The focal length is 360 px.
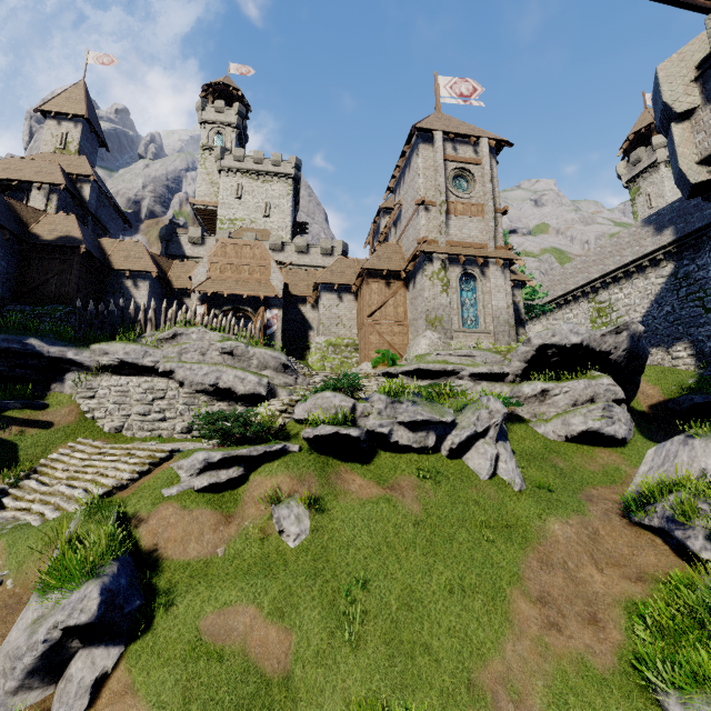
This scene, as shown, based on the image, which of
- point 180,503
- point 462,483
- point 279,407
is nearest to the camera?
point 180,503

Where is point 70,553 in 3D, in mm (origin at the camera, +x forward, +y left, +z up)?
(6711, 5379, -3743)

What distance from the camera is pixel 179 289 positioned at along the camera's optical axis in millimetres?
28062

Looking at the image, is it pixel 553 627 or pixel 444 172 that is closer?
pixel 553 627

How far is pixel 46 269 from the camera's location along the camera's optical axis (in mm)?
21125

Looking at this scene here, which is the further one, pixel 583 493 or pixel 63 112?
pixel 63 112

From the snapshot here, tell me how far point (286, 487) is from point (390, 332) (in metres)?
15.8

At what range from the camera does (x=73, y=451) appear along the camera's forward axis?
1319 centimetres

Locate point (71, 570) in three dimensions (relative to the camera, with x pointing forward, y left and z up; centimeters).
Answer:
(635, 507, -384)

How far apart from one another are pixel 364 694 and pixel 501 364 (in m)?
15.9

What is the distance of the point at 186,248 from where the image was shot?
40.7 m

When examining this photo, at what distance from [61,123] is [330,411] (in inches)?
1581

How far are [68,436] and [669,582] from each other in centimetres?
1980

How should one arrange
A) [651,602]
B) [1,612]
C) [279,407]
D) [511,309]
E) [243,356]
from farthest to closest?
1. [511,309]
2. [243,356]
3. [279,407]
4. [651,602]
5. [1,612]

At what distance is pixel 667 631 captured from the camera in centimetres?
707

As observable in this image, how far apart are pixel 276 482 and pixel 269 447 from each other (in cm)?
103

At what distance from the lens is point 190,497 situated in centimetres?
972

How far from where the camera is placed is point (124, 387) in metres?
15.5

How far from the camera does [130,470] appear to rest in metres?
10.8

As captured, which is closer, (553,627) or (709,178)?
(553,627)

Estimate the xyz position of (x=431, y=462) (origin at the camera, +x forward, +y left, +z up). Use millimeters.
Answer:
(12094, -2589, -3647)

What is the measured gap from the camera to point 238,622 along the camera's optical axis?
283 inches

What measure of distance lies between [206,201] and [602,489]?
5482cm
